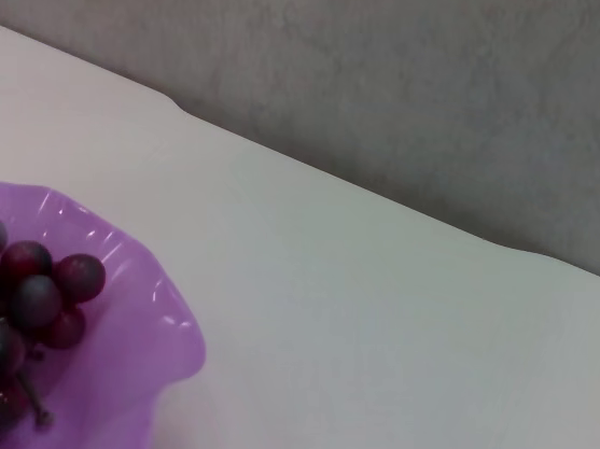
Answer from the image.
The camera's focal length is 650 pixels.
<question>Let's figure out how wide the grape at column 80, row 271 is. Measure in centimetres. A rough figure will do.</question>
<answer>2 cm</answer>
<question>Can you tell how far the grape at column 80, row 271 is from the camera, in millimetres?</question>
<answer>246 mm</answer>
